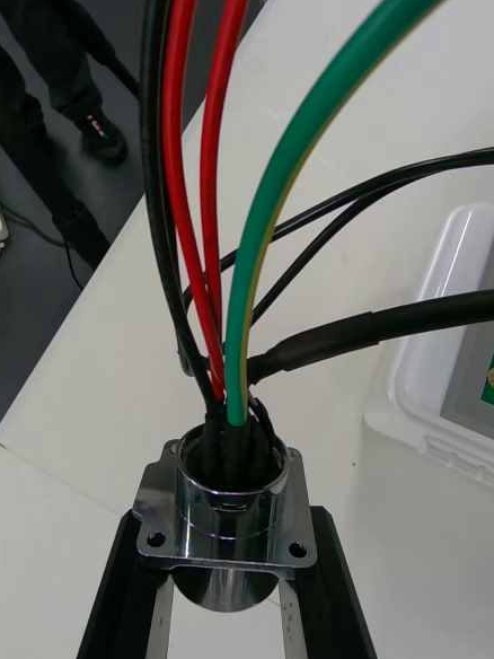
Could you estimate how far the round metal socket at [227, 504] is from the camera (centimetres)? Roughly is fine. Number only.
9
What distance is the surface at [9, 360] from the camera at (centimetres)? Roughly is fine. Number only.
113
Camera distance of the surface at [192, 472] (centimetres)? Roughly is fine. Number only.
10
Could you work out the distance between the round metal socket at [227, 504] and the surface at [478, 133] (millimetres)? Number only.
451
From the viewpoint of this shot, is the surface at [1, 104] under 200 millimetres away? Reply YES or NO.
NO.
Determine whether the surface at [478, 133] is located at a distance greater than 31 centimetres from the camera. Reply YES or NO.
YES.
